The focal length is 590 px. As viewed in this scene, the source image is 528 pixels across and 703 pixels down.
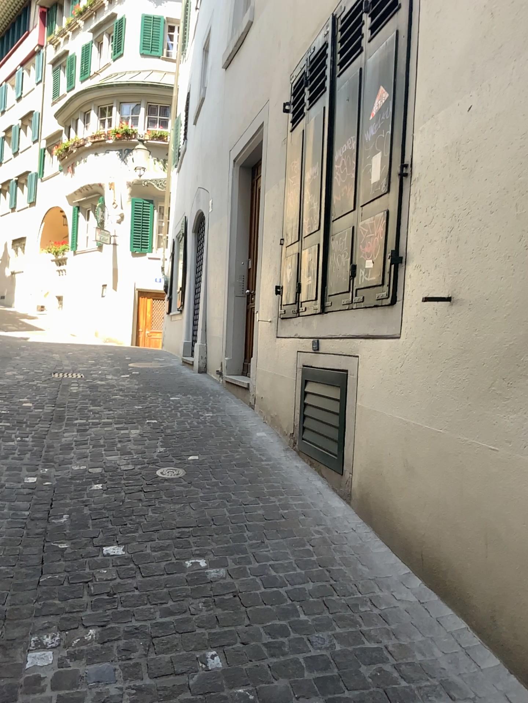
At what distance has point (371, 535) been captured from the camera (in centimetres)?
304

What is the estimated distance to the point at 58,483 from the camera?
11.7ft

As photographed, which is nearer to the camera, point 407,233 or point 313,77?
point 407,233

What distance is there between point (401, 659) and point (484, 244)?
154 centimetres

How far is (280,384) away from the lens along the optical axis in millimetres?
4906

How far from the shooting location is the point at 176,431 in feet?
15.7

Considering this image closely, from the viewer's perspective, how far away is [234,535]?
2.99m

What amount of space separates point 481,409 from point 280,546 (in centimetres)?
125

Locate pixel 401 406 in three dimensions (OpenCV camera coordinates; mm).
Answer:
(658, 275, 2840)

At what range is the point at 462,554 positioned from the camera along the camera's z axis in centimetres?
231

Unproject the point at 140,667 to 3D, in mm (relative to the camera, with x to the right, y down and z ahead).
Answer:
(-422, 1076, 1989)

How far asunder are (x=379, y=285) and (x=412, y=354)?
1.77ft

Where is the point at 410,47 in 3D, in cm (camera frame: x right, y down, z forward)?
(73, -152, 295)

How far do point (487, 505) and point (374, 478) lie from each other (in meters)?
0.99

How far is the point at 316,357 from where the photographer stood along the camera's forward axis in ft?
13.4

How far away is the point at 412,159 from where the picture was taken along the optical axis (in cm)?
287

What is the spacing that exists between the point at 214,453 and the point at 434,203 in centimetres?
246

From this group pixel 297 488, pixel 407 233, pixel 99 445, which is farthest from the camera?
pixel 99 445

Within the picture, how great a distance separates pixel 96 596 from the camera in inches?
94.5

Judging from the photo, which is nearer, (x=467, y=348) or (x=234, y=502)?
(x=467, y=348)

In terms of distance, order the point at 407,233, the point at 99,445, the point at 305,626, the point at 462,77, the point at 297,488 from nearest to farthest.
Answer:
1. the point at 305,626
2. the point at 462,77
3. the point at 407,233
4. the point at 297,488
5. the point at 99,445

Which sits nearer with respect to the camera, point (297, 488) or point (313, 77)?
point (297, 488)

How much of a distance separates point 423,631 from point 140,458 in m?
2.39
